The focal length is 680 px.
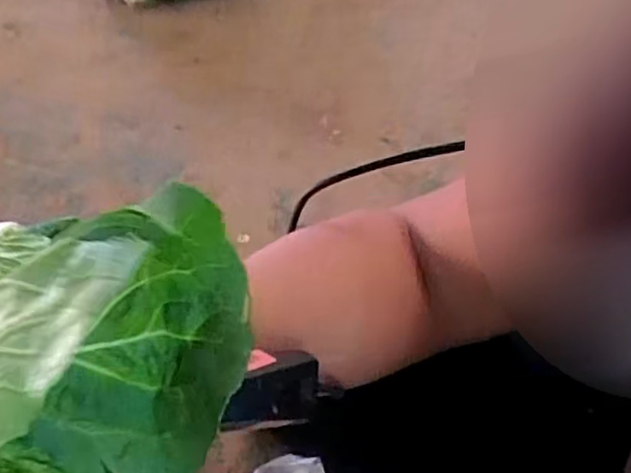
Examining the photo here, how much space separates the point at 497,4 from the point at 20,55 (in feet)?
2.95

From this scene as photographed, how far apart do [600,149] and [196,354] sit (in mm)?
1275

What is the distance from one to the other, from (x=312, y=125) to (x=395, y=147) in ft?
0.53

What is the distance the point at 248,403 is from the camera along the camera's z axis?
0.27 meters

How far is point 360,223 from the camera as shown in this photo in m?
0.37

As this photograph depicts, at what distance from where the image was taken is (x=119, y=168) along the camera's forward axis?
3.585ft

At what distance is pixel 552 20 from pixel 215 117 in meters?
0.68

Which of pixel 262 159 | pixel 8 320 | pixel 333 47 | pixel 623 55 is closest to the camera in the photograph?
pixel 8 320

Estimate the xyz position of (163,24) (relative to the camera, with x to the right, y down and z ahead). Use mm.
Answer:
(-285, -389, 1281)

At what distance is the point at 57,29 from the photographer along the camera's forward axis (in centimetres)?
128.5

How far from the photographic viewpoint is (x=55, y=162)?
1.12m

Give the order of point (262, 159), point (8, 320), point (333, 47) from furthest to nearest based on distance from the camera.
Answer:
point (333, 47) → point (262, 159) → point (8, 320)

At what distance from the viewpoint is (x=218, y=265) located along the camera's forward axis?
10.26 inches

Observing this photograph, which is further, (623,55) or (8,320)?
(623,55)

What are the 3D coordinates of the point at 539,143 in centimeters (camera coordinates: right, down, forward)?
(41.0, -16.7, 132.7)

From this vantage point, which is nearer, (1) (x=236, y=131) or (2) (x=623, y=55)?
(1) (x=236, y=131)

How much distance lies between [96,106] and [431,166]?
0.60 meters

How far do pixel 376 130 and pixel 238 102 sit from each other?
0.24 metres

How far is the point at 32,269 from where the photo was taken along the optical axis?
20.6 cm

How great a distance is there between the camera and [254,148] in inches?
44.78

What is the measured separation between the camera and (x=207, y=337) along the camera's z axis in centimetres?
26.3

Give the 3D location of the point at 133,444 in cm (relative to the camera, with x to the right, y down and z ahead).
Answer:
(-7.6, 8.7, 27.1)

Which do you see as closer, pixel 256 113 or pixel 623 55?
pixel 256 113
